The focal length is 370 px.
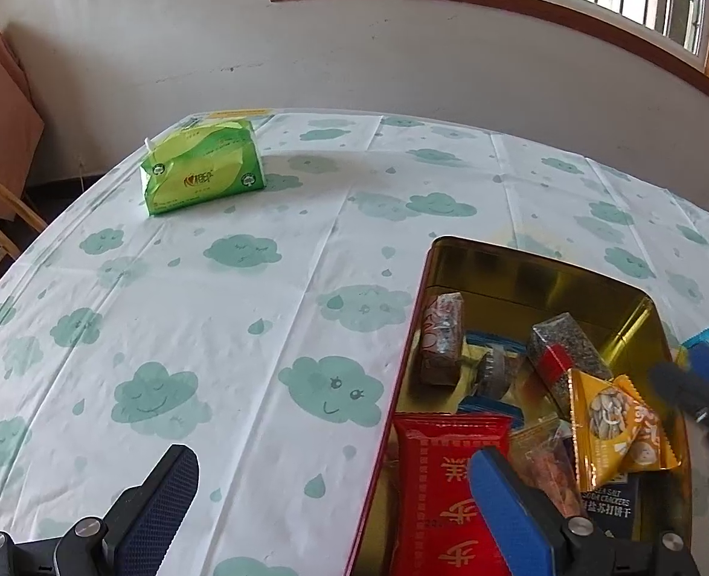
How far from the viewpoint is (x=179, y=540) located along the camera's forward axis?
14.9cm

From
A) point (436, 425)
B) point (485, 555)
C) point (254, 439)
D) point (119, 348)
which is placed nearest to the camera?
point (485, 555)

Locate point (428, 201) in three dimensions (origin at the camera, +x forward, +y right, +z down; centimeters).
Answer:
(36.6, 7.4, -8.8)

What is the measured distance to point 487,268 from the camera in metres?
0.250

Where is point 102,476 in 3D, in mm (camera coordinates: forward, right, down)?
(171, -158, 111)

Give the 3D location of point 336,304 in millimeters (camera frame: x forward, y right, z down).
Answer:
(268, -13, 12)

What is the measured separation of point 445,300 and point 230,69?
4.383 ft

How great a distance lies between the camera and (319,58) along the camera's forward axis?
3.513ft

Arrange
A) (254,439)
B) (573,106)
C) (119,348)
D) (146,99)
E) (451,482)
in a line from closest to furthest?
1. (451,482)
2. (254,439)
3. (119,348)
4. (573,106)
5. (146,99)

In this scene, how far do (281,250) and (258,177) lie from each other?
0.116 meters

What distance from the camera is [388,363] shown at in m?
0.232

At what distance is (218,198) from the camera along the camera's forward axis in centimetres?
38.0

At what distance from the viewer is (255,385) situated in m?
0.220

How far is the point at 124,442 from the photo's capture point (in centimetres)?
18.8

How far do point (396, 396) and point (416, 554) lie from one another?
7.1 centimetres

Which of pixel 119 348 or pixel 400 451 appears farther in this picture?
pixel 119 348

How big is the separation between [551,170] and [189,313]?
1.554ft

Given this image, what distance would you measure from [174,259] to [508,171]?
0.392 metres

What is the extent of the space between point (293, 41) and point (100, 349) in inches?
47.02

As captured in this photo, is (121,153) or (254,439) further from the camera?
(121,153)

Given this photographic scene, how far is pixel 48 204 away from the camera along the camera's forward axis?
1722mm

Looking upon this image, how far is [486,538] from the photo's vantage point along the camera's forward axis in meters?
0.127

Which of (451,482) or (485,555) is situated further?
(451,482)
